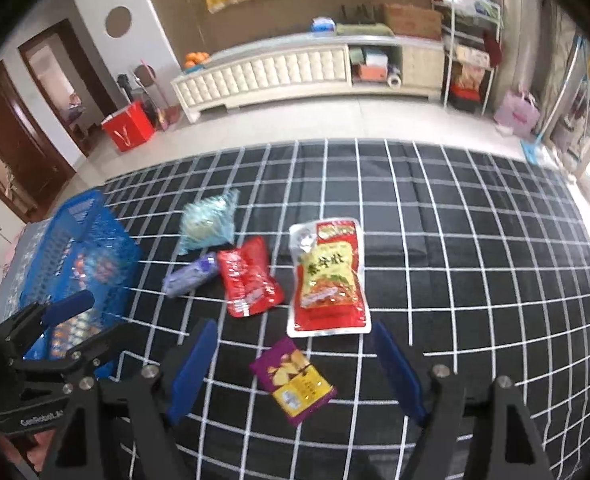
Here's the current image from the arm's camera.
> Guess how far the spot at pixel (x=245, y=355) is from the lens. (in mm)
231 millimeters
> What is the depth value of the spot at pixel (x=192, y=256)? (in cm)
31.5 centimeters
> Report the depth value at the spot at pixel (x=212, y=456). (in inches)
6.7 inches
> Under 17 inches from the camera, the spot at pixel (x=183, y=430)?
Yes
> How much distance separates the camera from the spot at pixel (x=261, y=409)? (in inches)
7.8 inches
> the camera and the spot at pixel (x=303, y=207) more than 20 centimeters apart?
Yes
